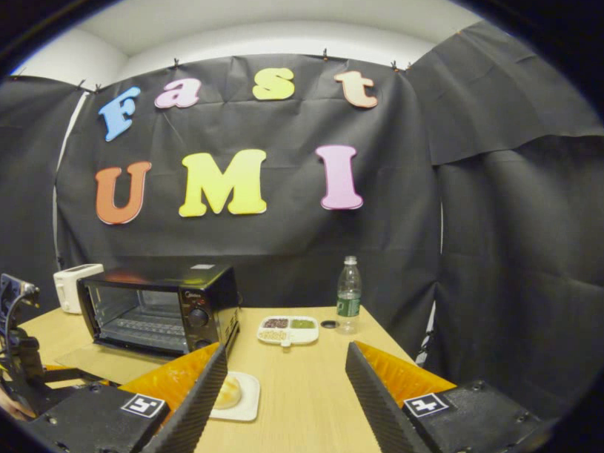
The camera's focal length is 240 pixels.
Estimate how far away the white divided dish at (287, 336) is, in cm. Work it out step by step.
Actual size ~ 15.5 cm
Edge pixels: (257, 331), (318, 331)
Size in pixels = 318 - 257 = 61 px
Depth = focal length * actual size / size in pixels = 240 * 15.5 / 61 = 61.0 cm
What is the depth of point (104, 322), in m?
0.433
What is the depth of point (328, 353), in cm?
48.0
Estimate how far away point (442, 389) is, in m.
0.073
